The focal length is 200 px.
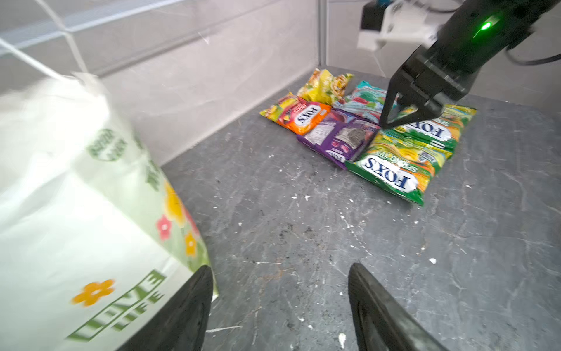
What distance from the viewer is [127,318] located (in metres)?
0.193

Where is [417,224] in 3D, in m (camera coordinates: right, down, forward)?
(0.217, 0.084, 0.310)

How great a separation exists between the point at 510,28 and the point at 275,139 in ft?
1.334

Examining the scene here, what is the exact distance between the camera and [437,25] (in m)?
0.200

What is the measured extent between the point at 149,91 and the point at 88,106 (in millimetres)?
358

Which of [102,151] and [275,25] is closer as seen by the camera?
[102,151]

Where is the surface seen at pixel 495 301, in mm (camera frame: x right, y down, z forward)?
(260, 151, 236)

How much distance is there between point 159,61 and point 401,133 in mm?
551

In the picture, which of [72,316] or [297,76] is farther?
[297,76]

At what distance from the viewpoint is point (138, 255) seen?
175 mm

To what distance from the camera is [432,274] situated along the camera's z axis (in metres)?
0.264

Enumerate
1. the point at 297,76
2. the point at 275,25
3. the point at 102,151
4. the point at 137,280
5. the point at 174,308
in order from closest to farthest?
the point at 174,308, the point at 102,151, the point at 137,280, the point at 275,25, the point at 297,76

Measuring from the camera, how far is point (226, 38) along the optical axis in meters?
0.530

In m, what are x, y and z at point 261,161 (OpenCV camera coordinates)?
(-0.044, -0.015, 0.465)

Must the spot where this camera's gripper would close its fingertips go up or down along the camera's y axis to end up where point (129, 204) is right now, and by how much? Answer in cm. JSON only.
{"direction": "up", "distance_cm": 2.1}

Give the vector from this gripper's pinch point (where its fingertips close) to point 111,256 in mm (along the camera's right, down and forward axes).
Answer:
(-136, 17, 63)

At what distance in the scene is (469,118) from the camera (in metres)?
0.436

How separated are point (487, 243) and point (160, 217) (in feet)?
1.397

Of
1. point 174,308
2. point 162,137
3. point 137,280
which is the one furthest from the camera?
point 162,137

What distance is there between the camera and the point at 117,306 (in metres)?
0.179

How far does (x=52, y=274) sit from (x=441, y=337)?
1.209 feet

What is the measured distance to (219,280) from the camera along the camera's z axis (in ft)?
0.993

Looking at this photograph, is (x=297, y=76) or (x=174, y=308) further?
(x=297, y=76)

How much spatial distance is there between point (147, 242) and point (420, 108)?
31.3cm

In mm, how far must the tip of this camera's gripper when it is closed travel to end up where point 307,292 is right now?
213

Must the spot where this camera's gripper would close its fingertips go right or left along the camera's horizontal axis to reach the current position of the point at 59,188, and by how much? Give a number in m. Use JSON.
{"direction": "left", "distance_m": 0.141}

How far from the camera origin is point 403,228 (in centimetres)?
30.9
